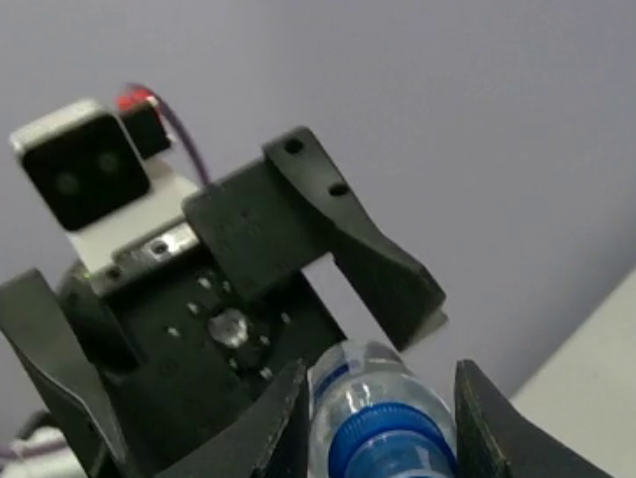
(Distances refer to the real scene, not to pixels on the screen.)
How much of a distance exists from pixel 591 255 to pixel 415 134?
0.266 meters

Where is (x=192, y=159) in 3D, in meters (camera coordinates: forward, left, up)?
(0.701, 0.121, 0.077)

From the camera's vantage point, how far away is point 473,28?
28.71 inches

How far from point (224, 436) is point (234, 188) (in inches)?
7.46

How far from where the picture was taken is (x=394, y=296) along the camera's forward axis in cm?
22.5

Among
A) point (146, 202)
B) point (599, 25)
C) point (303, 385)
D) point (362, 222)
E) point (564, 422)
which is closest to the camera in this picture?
point (303, 385)

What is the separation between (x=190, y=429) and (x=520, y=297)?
24.87 inches

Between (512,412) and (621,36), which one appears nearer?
(512,412)

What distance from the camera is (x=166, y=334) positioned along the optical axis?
0.273 meters

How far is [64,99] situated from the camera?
2.326 feet

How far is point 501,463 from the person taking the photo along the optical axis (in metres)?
0.086

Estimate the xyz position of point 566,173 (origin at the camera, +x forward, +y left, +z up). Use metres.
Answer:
(0.779, -0.288, 0.076)

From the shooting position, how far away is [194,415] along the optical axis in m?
0.254

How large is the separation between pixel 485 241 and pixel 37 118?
488 millimetres

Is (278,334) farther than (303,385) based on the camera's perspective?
Yes

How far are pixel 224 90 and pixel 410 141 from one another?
7.94 inches

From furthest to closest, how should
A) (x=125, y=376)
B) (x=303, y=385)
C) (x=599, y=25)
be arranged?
(x=599, y=25), (x=125, y=376), (x=303, y=385)

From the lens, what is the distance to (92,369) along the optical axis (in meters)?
0.224

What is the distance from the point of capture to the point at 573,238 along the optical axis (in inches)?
31.45

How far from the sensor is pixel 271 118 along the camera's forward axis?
0.733 metres

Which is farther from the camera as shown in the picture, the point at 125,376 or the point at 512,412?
the point at 125,376

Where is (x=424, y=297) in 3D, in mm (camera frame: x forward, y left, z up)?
(207, -32, -18)

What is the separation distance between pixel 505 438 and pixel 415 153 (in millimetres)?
678
